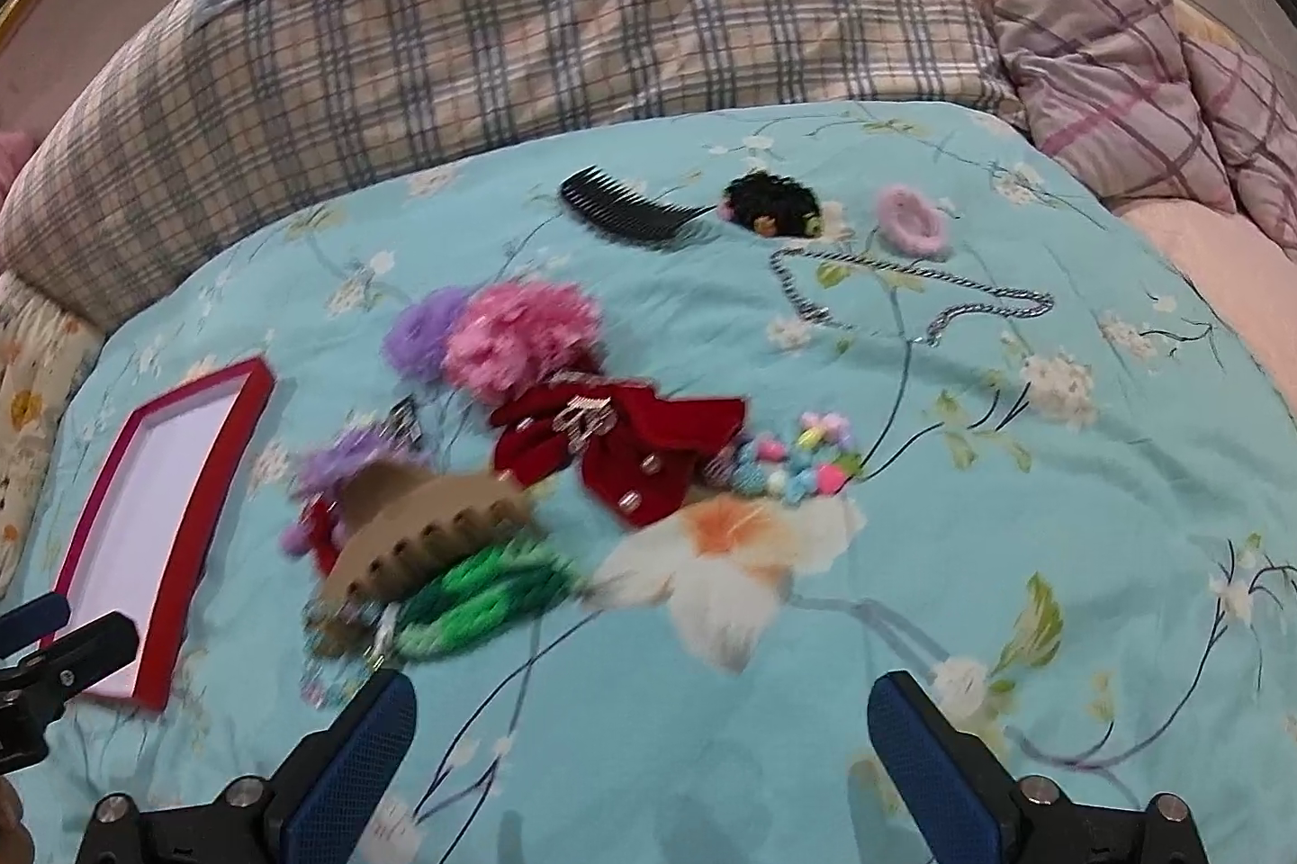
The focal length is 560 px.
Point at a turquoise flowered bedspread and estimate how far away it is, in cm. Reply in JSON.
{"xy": [641, 841], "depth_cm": 14.2}
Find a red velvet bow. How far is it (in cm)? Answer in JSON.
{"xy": [596, 427], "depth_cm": 24.0}
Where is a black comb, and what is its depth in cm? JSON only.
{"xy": [607, 203], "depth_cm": 36.0}
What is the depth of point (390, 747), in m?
0.095
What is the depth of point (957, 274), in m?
0.273
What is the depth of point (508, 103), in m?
0.433
